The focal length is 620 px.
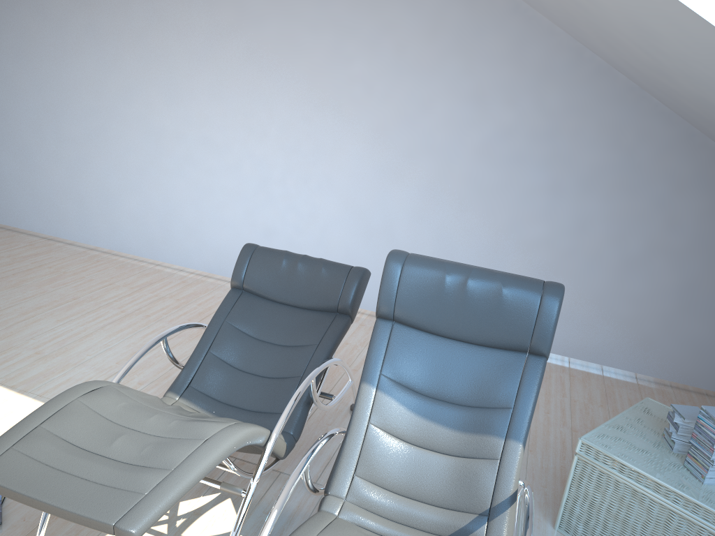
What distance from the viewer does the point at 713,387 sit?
181 inches

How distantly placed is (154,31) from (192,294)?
225cm

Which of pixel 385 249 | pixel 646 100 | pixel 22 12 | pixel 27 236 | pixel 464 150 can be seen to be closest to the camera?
pixel 646 100

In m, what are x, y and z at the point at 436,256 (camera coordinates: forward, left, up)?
(4.99, -0.63, 0.09)

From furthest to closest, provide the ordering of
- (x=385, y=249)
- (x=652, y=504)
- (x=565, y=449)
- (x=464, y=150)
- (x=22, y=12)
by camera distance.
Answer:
1. (x=22, y=12)
2. (x=385, y=249)
3. (x=464, y=150)
4. (x=565, y=449)
5. (x=652, y=504)

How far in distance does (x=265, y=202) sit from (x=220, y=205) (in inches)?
17.5

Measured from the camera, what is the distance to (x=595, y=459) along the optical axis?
2.79m

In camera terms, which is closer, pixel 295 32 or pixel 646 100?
pixel 646 100

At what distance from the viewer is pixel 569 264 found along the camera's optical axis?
4.69 meters

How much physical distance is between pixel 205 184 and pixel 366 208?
149 centimetres

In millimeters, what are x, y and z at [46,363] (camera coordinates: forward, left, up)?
(3841, 1930, -596)

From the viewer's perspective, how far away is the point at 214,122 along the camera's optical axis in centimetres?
528

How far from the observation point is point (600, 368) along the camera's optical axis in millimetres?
4815

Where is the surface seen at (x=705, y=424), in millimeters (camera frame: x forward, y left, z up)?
(2590, -1456, -656)

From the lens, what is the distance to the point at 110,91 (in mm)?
5506

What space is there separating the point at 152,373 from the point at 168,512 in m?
1.30

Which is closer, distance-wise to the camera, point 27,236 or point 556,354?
point 556,354

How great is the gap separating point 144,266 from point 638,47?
450 cm

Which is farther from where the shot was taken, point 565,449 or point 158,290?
point 158,290

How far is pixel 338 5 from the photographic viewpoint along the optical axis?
15.5 ft

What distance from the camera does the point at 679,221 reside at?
4.38 metres

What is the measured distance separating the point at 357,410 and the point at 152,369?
198 cm

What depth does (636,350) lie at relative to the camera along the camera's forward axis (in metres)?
4.70
